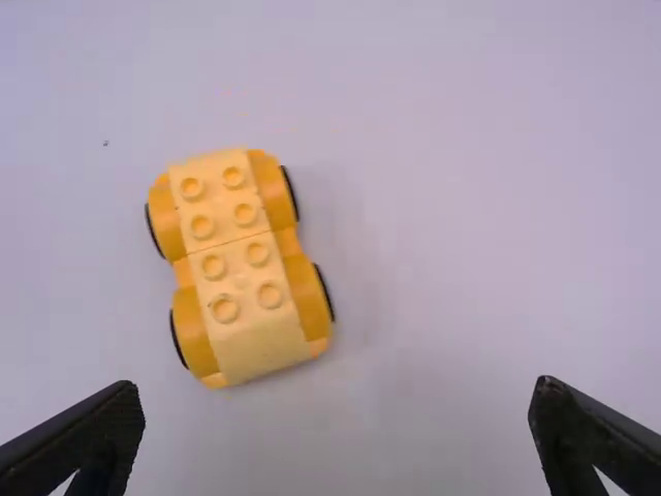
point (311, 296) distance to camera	0.150 metres
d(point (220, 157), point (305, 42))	0.109 metres
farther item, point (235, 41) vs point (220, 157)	Point (235, 41)
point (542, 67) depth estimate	0.232 metres
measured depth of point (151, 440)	0.160 metres
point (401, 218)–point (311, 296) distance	0.070 metres
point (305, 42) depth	0.225 metres
